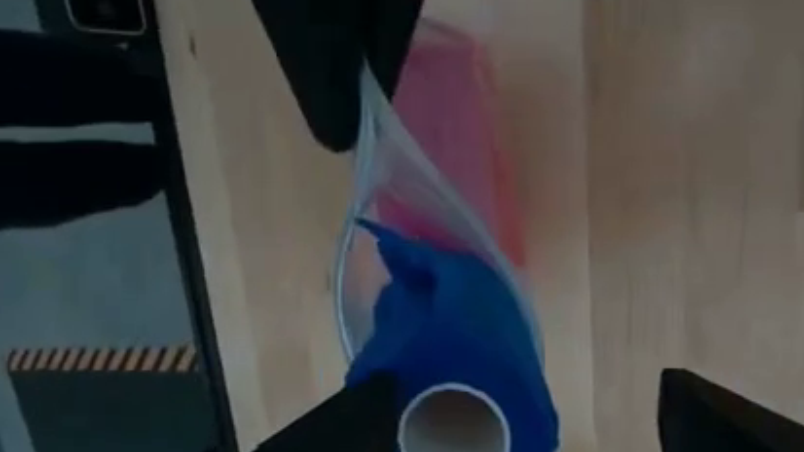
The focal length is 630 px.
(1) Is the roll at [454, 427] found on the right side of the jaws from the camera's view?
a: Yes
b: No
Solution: b
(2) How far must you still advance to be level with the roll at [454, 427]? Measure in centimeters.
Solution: 0.8cm
